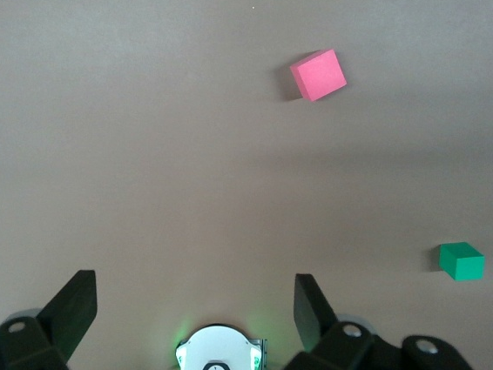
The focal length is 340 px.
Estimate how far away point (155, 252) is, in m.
0.682
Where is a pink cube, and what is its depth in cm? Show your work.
Location: (317, 74)
Edge pixels: (298, 85), (338, 64)
Size in the image = sqrt((338 - 298)^2 + (85 - 64)^2) = 45 px
True size ≈ 6.6 cm
Distance = focal length * true size / size in the image = 340 * 6.6 / 45 = 49.9 cm
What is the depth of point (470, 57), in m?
0.555
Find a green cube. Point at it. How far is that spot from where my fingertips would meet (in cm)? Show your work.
Where the fingertips would meet: at (195, 292), depth ≈ 16.4 cm
Green cube: at (461, 260), depth ≈ 61.8 cm
Ahead = object depth - fingertip depth = 61.8 - 16.4 = 45.4 cm
Right of the fingertips ≈ 46.2 cm
Down from the fingertips ≈ 11.5 cm
Straight-line distance = sqrt(ahead^2 + right^2 + down^2) = sqrt(45.4^2 + 46.2^2 + 11.5^2) = 65.8 cm
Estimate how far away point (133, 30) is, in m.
0.557
